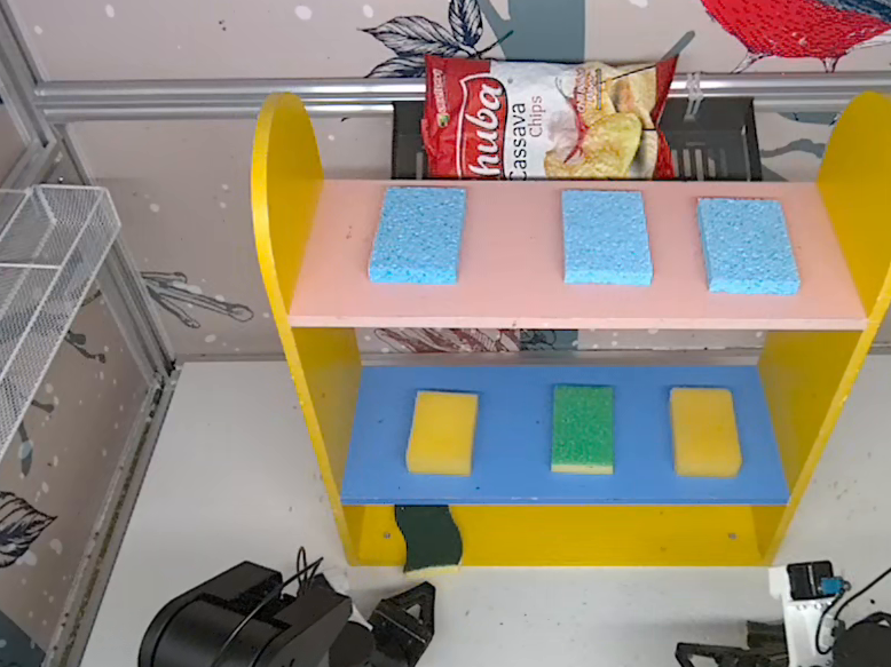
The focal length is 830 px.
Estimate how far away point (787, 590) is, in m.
0.708
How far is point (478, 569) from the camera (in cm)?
98.8
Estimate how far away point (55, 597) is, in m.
1.014
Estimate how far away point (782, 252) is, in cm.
73.4
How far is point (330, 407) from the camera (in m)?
0.817
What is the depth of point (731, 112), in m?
0.945
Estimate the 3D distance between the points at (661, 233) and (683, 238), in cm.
2.0
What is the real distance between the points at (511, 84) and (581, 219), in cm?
21.0
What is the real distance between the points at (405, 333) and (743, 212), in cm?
61.4
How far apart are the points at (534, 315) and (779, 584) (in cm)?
31.1
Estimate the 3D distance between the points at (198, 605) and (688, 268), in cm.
48.4
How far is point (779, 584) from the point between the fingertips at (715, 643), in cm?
11.3
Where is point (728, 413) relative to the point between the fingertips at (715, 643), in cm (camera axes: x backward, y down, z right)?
-16.1, -22.2, 5.4
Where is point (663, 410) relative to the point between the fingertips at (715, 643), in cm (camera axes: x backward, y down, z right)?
-17.8, -22.6, -1.7
